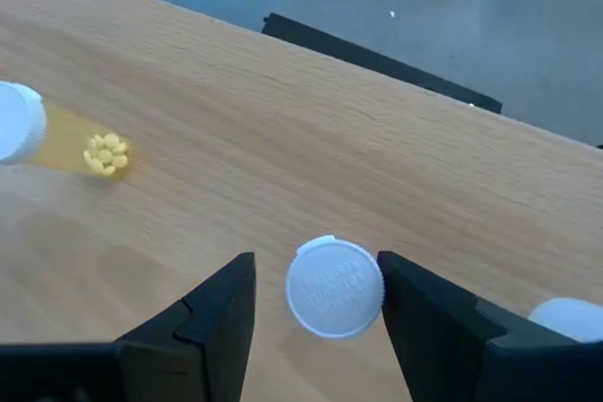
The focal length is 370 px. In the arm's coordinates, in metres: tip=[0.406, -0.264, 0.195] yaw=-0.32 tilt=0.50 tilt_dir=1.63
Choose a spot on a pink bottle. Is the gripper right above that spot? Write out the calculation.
Pink bottle: at (337, 287)
Spot straight below the gripper: (323, 266)
Offset right in the picture ≈ 0.005 m
Offset up in the picture ≈ -0.005 m
Picture right, in the arm's axes = (cos(yaw), sin(yaw)) = (cos(-0.32), sin(-0.32)) = (0.949, -0.315)
Picture up, in the arm's axes = (-sin(yaw), cos(yaw)) = (0.315, 0.949)
Move = offset right · picture right + offset up · picture up = 0.005 · (0.949, -0.315) + (-0.005) · (0.315, 0.949) = (0.003, -0.006) m
New position = tip + move = (0.406, -0.264) + (0.003, -0.006) = (0.409, -0.270) m
Length of the move = √(0.003² + (-0.006)²) = 0.007 m
Lined up (within 0.02 m)? 0.007 < 0.02, so yes
